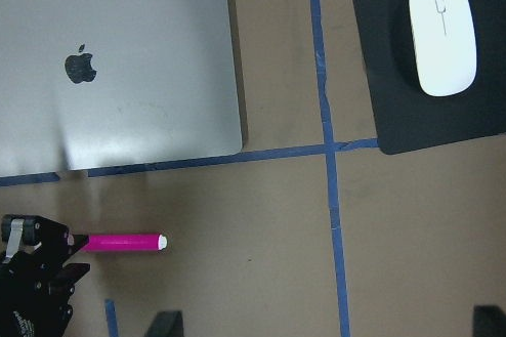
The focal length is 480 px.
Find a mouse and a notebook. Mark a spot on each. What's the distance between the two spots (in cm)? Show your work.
Mouse: at (438, 4), depth: about 45.7 cm
Notebook: at (97, 50), depth: about 47.9 cm
Gap in the image plane: about 33.8 cm
Depth gap = 47.9 - 45.7 = 2.2 cm
Straight-line distance = sqrt(gap in the image plane^2 + depth gap^2) = sqrt(33.8^2 + 2.2^2) = 33.9 cm
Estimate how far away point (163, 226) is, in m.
0.501
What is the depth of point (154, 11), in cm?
47.5
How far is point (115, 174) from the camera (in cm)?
49.6
